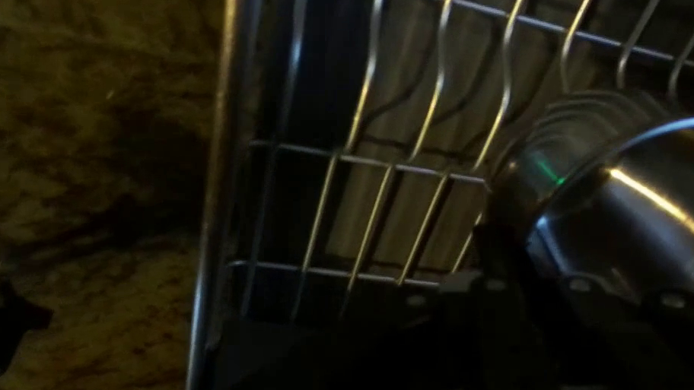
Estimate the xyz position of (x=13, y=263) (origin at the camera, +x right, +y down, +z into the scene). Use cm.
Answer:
(-22.2, 4.6, 39.7)

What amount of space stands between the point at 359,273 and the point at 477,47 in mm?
154

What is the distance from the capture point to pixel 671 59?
270 mm

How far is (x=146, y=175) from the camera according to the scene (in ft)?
1.18

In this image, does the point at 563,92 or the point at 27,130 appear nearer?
the point at 563,92

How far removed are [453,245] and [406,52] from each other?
0.13 m

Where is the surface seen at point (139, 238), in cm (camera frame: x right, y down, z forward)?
(-13.7, 2.9, 38.6)

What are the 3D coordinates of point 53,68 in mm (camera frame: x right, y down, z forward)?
(-157, -69, 321)

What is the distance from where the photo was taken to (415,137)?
11.67 inches

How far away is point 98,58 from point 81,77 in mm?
16

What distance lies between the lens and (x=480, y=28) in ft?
0.87

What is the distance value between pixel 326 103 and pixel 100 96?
13.7 centimetres

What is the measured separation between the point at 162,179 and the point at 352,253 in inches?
5.04

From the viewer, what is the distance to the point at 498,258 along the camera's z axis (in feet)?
0.46

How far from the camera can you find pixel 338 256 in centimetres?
33.9

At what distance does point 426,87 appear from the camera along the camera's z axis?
0.921ft

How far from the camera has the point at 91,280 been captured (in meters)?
0.41

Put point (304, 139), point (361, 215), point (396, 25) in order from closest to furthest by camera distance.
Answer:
1. point (396, 25)
2. point (304, 139)
3. point (361, 215)

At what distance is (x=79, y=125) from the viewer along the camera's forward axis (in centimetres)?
34.0

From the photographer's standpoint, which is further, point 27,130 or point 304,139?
point 27,130

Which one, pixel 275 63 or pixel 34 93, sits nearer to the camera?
pixel 275 63

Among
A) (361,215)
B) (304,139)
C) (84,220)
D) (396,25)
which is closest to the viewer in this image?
(396,25)

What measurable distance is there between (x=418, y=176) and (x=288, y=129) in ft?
0.25
